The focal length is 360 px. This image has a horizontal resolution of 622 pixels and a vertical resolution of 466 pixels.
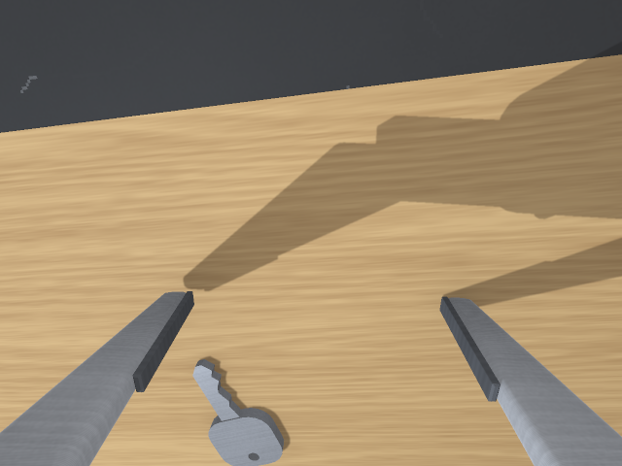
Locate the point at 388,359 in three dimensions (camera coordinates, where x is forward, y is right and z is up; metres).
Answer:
(0.111, 0.023, -0.039)

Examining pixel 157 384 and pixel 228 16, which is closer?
pixel 228 16

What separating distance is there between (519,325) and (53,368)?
0.489 feet

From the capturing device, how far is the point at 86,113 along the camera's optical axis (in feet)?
0.294

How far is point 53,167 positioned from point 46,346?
63 mm

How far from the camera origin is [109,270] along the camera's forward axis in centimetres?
10.7

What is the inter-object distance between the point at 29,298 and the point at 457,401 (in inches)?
5.41

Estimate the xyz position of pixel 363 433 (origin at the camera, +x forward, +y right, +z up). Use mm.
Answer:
(124, 18, -68)

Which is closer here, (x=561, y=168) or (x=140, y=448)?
(x=561, y=168)

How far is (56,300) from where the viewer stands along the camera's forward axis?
0.370 feet

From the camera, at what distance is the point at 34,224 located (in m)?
0.103

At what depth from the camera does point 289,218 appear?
9.6cm

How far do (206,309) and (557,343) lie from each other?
4.01 inches

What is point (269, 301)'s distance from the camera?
106 millimetres

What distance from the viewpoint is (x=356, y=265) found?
0.099m

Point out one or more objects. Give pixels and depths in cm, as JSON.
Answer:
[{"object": "key", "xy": [237, 424], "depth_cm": 12.2}]

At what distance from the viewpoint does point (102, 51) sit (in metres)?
0.084

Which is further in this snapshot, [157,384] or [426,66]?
[157,384]
